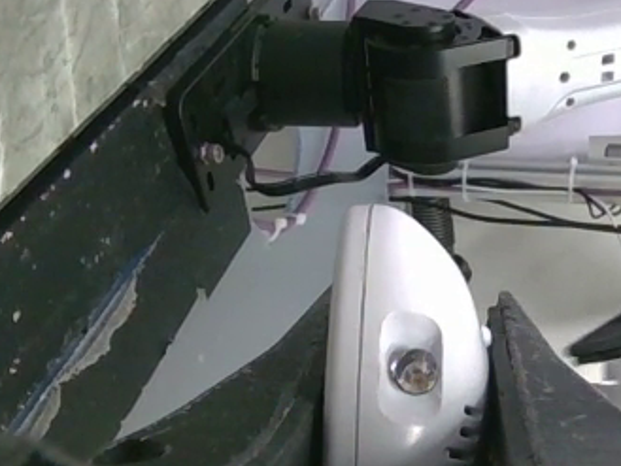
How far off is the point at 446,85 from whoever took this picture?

41.6 cm

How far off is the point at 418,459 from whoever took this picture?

9.2 cm

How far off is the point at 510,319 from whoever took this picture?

12.2 cm

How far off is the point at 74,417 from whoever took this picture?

35.2 cm

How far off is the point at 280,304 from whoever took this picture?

56.6 cm

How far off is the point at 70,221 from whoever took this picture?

35.1 cm

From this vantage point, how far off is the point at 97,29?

36.2 cm

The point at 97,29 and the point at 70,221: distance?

8.2 cm

